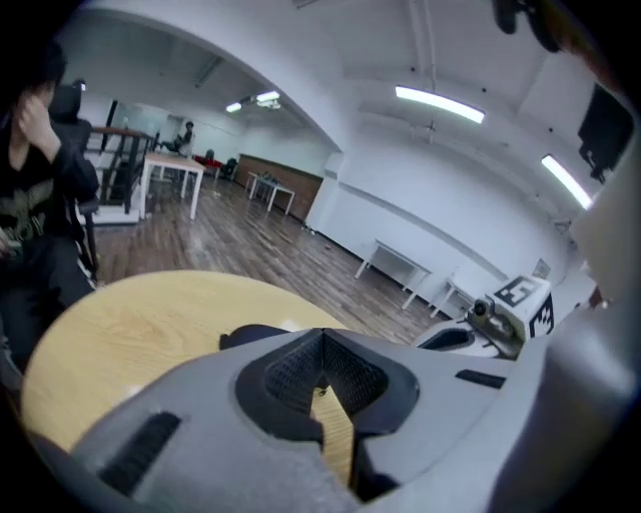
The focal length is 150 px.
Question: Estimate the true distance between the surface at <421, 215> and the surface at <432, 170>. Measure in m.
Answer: Around 0.96 m, point to point.

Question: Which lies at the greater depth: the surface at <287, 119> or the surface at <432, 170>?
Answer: The surface at <287, 119> is deeper.

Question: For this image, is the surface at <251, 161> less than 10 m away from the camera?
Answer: yes

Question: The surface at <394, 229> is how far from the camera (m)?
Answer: It's about 2.95 m away.

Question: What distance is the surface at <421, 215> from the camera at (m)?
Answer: Depth: 2.60 m.

